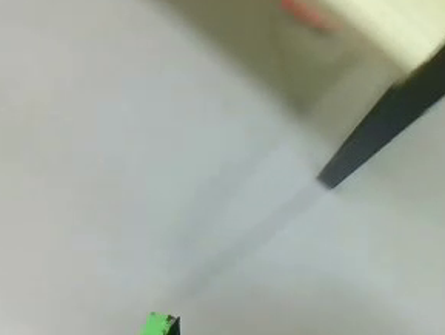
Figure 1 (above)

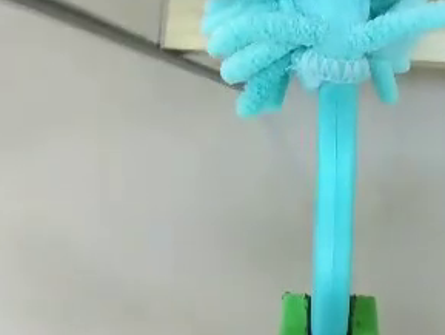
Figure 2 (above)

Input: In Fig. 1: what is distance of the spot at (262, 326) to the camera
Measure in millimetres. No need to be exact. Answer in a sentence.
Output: From where the picture was taken, the spot at (262, 326) is about 281 mm away.
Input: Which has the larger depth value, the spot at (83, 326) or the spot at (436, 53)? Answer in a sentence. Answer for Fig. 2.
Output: As for the spot at (83, 326) and the spot at (436, 53), the farther away is the spot at (83, 326).
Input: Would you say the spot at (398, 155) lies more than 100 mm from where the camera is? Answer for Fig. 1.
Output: yes
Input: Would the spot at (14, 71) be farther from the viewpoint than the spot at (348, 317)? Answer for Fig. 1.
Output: yes
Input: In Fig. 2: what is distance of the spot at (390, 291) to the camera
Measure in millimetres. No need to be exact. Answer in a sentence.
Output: Relative to the camera, the spot at (390, 291) sits at a depth of 344 mm.
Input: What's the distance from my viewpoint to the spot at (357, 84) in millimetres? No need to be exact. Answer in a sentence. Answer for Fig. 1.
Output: Along the camera's viewing axis, the spot at (357, 84) is 297 mm out.
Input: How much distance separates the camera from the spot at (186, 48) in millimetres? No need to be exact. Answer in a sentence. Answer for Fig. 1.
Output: The camera is separated from the spot at (186, 48) by 313 mm.
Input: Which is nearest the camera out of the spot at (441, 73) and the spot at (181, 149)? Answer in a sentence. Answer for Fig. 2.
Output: Between the spot at (441, 73) and the spot at (181, 149), the one closer to the camera is the spot at (441, 73).
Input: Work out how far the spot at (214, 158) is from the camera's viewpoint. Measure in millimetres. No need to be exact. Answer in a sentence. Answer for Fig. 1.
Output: The spot at (214, 158) lies at roughly 300 mm from the camera.
